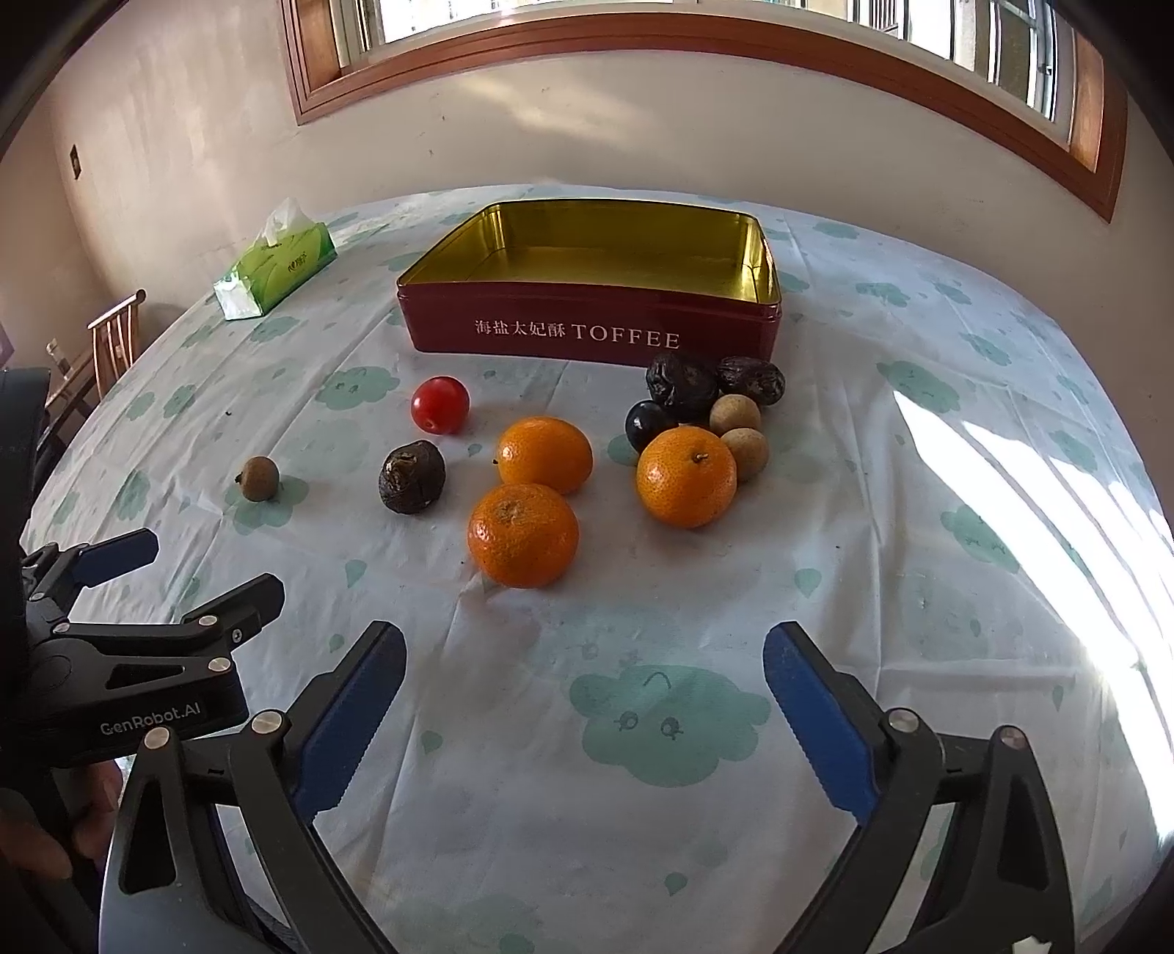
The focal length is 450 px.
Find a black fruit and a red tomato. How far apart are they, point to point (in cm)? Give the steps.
Black fruit: at (682, 385), depth ≈ 20.8 cm
Red tomato: at (442, 398), depth ≈ 21.5 cm
Offset in the image plane ≈ 11.8 cm
Depth offset = 21.5 − 20.8 = 0.7 cm
Total distance = √(offset in the image plane² + depth offset²) = √(11.8² + 0.7²) = 11.8 cm
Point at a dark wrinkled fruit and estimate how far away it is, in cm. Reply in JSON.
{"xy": [413, 468], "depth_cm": 19.2}
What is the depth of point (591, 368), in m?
0.254
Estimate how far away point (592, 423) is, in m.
0.229
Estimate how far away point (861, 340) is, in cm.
27.1
